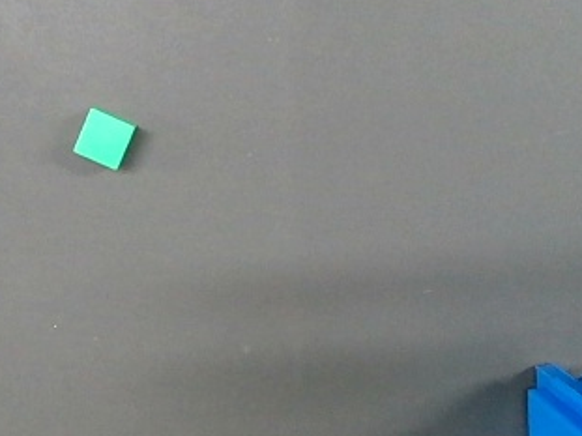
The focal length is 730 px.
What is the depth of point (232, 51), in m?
0.557
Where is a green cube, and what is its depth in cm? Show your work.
Position in the image: (105, 137)
Opposite edges: (82, 129), (127, 148)
Size in pixels = √((127 − 82)² + (148 − 129)²) = 49 px
Physical size ≈ 3.6 cm
Depth = focal length × physical size / size in pixels = 730 × 3.6 / 49 = 53.6 cm
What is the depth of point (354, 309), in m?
0.593
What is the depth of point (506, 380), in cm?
60.9
